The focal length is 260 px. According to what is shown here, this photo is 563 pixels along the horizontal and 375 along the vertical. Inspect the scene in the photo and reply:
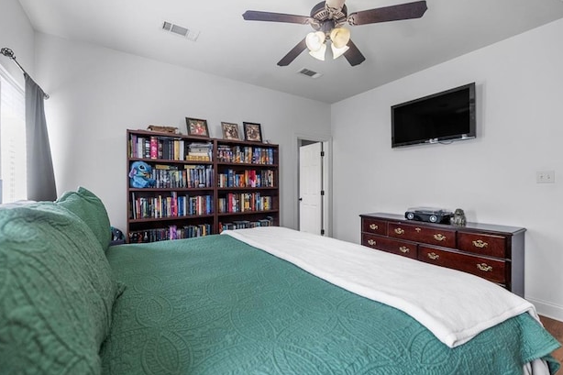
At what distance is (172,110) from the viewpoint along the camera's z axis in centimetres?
321

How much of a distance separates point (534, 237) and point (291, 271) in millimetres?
2673

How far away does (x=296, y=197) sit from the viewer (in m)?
4.20

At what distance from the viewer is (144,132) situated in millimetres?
2797

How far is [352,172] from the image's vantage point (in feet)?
14.1

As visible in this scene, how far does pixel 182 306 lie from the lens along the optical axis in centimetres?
92

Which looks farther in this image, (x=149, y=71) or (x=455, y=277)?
(x=149, y=71)

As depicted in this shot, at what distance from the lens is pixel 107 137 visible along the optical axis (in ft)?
9.33

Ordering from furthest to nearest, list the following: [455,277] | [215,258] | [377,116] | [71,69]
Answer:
[377,116] > [71,69] > [215,258] > [455,277]

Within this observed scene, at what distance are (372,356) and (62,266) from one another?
0.79 metres

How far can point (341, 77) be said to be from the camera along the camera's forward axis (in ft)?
11.6

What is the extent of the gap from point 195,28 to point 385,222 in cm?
301

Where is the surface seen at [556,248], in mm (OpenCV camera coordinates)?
(2522, 563, 2386)

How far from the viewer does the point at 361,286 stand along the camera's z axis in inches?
41.0

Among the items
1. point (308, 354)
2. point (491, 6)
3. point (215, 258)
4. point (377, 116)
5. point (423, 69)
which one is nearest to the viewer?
point (308, 354)

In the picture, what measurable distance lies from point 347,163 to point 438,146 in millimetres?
1448

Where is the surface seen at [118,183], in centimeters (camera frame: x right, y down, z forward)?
(-184, -4, 289)

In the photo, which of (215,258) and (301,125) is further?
(301,125)

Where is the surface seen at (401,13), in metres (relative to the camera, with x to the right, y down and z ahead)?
(0.77, -1.12, 1.66)

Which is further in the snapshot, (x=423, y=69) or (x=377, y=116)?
(x=377, y=116)

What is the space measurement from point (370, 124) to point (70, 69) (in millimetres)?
3849

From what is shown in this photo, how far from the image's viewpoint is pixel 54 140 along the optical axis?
8.52 ft

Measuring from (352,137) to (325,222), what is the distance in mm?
1569
